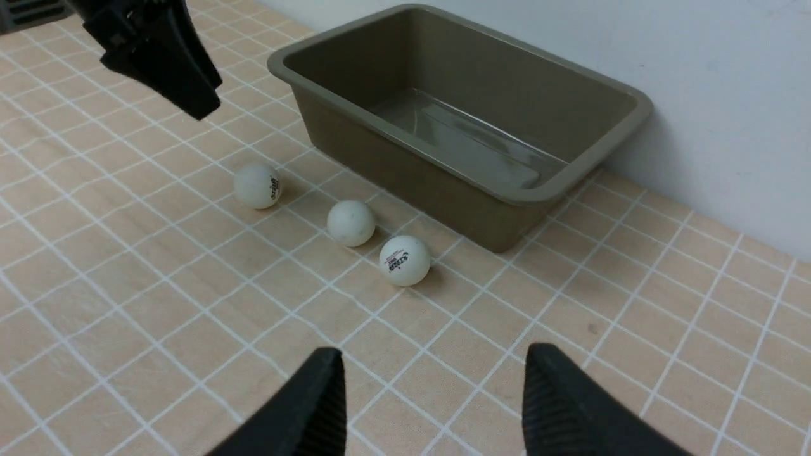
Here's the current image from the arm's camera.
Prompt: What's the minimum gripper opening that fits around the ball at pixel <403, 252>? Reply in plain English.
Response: Measured across, the ball at pixel <403, 252> comes to 40mm.

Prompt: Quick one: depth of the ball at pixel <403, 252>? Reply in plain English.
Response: The camera depth at the ball at pixel <403, 252> is 440mm.

